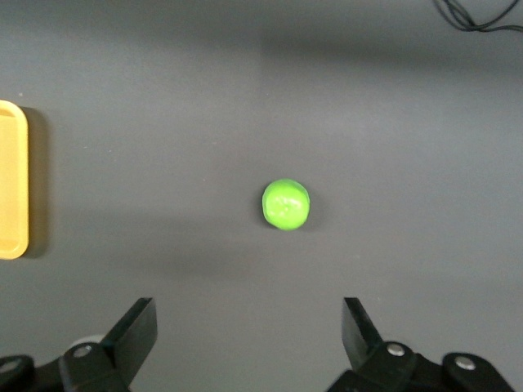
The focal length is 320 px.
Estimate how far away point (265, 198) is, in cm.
48.3
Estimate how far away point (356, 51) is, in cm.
49.1
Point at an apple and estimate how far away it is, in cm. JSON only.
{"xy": [285, 203], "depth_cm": 46.5}
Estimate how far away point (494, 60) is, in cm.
48.4
